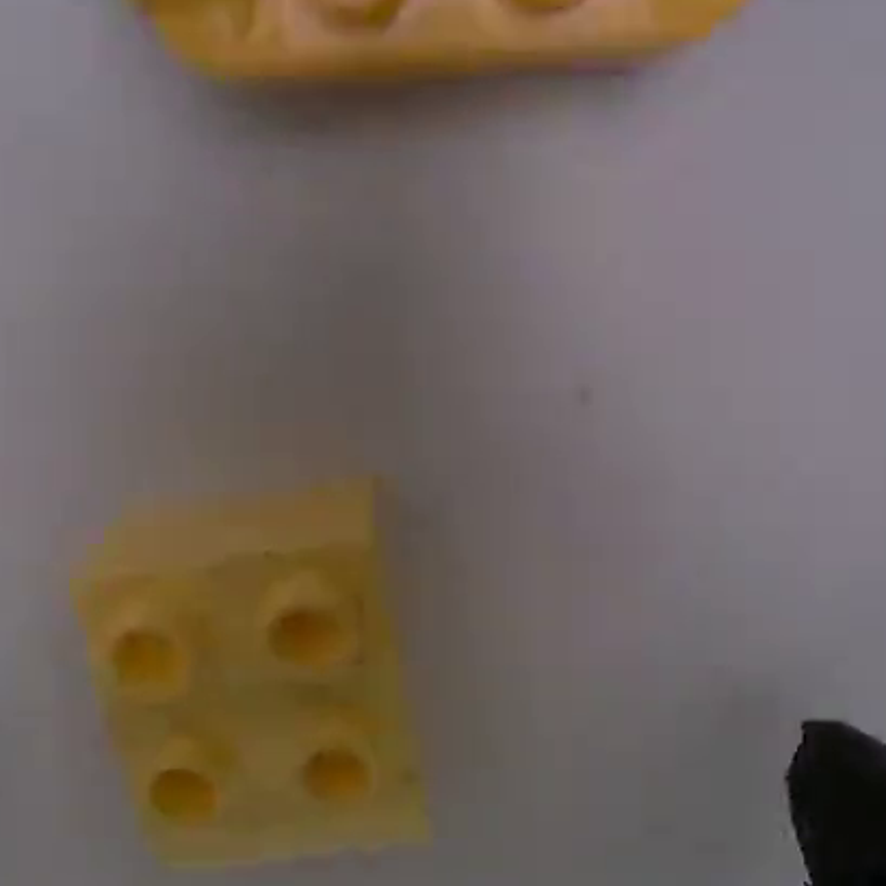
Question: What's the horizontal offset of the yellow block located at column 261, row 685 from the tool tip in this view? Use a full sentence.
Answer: Laterally, the yellow block located at column 261, row 685 lies away from the gripper tips by 0.013 m left.

